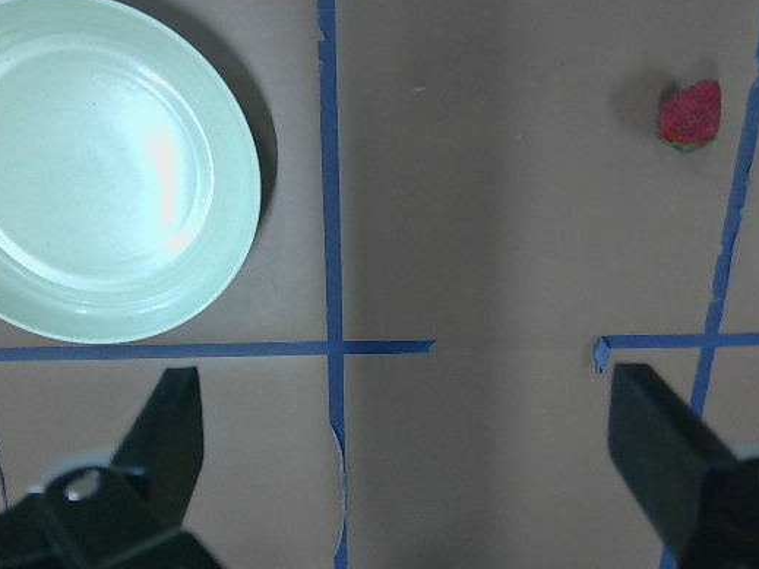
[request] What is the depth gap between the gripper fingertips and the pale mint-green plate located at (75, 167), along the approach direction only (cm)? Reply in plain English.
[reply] Along the gripper's pointing direction, the pale mint-green plate located at (75, 167) lies ahead of the fingertips by 23.3cm.
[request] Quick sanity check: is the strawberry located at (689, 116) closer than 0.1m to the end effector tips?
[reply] no
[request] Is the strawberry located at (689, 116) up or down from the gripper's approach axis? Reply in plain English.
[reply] For pointing at the strawberry located at (689, 116), the required vertical shift in the gripper frame is up.
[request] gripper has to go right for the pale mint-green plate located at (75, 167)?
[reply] no
